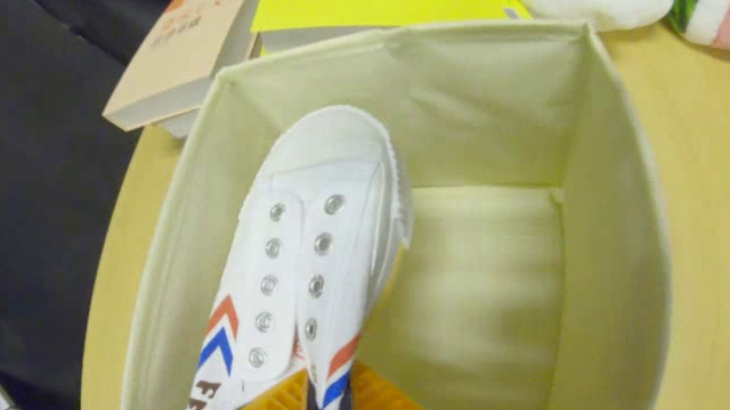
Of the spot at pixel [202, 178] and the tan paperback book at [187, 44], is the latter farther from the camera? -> Yes
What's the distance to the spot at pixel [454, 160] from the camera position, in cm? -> 24.1 centimetres from the camera.
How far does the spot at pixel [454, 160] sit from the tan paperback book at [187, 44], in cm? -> Looks like 29.1 centimetres.
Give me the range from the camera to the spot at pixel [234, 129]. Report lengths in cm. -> Maybe 18.9 centimetres.
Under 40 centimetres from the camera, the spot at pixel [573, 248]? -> Yes
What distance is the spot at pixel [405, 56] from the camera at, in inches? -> Estimated at 6.3 inches.
